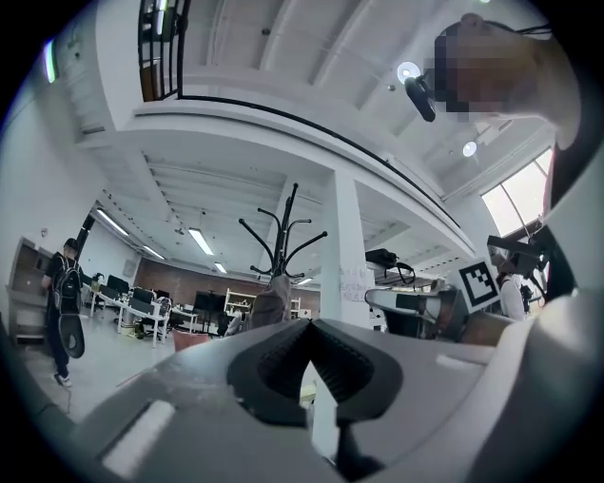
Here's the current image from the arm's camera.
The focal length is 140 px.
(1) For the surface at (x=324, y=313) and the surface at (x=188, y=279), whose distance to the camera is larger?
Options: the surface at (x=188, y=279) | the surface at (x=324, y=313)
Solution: the surface at (x=188, y=279)
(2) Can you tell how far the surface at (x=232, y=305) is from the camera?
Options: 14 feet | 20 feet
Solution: 14 feet
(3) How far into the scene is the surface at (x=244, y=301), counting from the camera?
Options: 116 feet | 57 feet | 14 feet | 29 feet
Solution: 14 feet
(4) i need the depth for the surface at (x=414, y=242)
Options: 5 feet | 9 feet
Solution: 9 feet
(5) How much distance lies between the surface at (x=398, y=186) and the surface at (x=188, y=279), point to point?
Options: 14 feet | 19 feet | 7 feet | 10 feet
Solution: 19 feet
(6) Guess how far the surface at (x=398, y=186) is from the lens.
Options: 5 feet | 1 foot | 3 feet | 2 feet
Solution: 5 feet
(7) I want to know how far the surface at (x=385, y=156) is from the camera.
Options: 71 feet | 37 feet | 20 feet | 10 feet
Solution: 10 feet
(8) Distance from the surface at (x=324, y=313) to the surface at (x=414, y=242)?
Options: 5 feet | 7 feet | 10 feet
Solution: 10 feet
